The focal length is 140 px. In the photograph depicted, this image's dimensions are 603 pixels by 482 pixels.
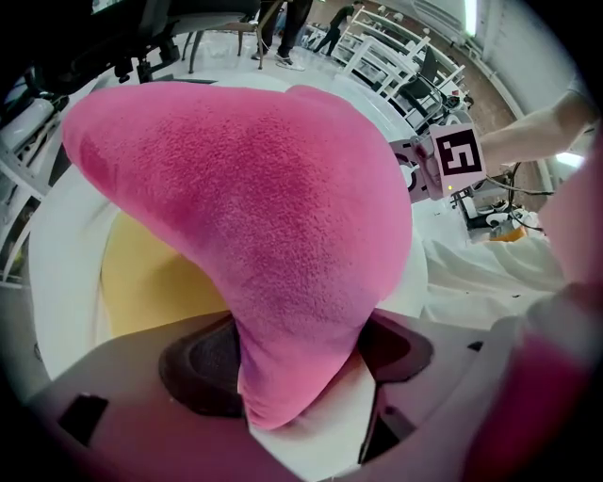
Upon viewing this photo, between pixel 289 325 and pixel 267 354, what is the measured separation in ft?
0.089

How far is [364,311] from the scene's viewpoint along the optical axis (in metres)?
0.059

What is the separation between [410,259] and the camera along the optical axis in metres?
0.305

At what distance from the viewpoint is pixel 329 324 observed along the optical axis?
0.181 feet

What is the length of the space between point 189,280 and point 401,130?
999mm

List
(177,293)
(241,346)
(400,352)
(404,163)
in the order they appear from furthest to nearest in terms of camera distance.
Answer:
(404,163) > (177,293) > (241,346) > (400,352)

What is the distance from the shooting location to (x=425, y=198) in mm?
182

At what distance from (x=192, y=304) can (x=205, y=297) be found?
0.018 meters

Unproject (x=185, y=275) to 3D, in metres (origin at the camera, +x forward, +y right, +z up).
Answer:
(0.131, -0.133, -0.040)

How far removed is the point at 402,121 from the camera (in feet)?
1.721

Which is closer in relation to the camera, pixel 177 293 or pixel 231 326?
pixel 231 326

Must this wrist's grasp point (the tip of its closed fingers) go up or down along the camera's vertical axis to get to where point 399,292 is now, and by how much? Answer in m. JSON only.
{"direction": "down", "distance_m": 0.062}

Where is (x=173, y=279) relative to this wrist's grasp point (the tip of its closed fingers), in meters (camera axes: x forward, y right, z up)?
(0.014, -0.153, 0.009)

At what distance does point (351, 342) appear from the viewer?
0.067 meters

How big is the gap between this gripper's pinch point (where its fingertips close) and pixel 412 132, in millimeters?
924

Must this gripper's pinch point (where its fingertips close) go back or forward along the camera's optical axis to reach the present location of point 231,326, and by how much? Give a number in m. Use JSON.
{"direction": "back", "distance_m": 0.049}

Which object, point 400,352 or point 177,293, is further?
point 177,293

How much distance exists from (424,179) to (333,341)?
251 mm

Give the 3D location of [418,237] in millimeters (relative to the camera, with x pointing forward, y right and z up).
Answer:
(342, 330, 6)

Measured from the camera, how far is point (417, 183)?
7.13 inches

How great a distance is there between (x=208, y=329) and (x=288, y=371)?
1.86 inches

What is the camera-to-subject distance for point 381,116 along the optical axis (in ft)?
1.908

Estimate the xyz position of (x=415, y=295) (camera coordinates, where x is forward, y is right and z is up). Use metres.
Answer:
(0.286, 0.277, -0.137)

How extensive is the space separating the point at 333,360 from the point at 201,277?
15.5 cm

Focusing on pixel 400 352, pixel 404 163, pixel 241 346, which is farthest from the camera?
pixel 404 163

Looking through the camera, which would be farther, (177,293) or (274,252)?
(177,293)

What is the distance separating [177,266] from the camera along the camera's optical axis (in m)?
0.129
